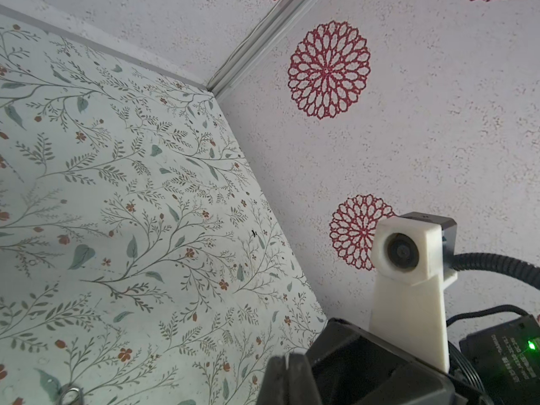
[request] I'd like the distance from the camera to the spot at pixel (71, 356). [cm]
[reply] around 28.7 centimetres
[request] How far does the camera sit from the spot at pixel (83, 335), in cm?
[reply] around 30.3 centimetres
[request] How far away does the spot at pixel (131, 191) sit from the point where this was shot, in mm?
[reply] around 438 millimetres
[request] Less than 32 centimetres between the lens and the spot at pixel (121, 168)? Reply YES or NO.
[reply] NO
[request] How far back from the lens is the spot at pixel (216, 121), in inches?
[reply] around 28.7 inches
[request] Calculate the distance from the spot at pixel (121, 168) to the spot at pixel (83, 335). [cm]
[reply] around 22.8 centimetres
